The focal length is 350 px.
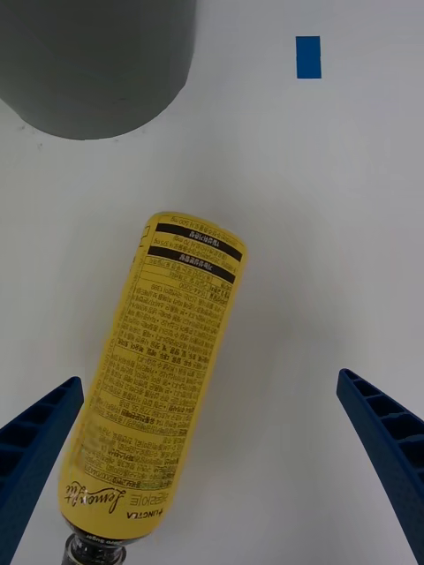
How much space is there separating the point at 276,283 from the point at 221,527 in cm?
15.9

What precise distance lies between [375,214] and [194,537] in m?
0.245

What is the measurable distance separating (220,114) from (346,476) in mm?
266

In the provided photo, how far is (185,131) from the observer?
25.8 cm

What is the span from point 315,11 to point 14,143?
0.847 ft

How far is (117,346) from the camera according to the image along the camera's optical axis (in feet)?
0.579

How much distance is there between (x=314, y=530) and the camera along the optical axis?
8.38 inches

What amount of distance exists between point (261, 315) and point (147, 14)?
0.185 meters

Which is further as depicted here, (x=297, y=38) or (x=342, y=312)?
(x=297, y=38)

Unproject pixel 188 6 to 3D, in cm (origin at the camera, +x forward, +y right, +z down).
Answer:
(21.8, -1.2, -17.7)

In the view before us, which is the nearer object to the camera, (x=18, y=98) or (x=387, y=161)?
(x=18, y=98)

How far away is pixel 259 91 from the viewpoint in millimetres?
263

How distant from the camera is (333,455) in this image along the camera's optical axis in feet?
0.721

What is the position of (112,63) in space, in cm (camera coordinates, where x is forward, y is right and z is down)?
(19.4, -5.4, -12.5)

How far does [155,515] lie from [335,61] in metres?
0.329

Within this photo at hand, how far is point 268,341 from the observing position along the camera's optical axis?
0.761ft

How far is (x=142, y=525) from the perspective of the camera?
166mm

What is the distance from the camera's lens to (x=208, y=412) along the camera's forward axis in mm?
225

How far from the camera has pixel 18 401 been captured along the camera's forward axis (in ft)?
0.743

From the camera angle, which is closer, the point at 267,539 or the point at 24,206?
the point at 267,539

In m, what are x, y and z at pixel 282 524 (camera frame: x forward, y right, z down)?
(0.213, 0.046, 0.149)
